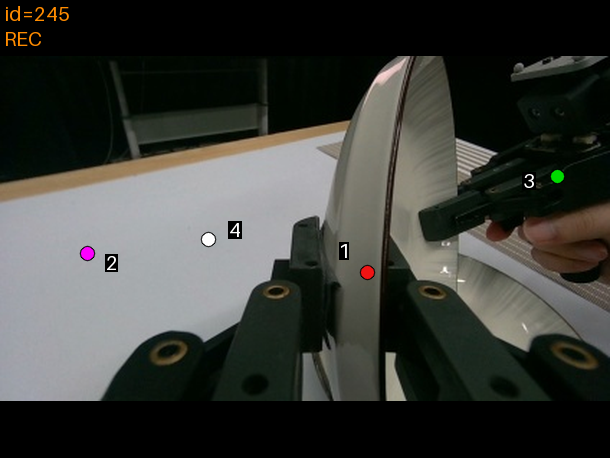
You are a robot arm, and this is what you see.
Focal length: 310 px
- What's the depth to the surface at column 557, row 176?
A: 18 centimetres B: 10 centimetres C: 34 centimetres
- A
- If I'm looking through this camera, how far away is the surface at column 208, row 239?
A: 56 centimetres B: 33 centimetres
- B
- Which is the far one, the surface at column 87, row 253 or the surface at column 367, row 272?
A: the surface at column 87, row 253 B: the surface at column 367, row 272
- A
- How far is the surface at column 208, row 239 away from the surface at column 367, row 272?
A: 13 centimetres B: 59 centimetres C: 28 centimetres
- C
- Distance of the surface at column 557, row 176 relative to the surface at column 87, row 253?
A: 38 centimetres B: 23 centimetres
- A
